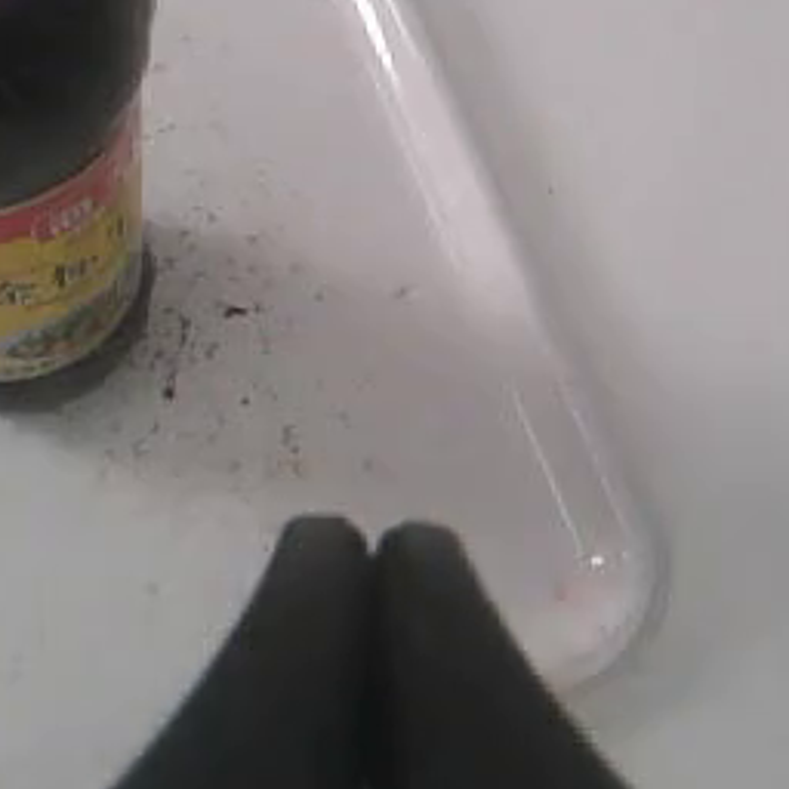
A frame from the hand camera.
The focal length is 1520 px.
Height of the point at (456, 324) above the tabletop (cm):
0.0
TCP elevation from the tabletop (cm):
24.4
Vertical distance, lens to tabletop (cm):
36.6
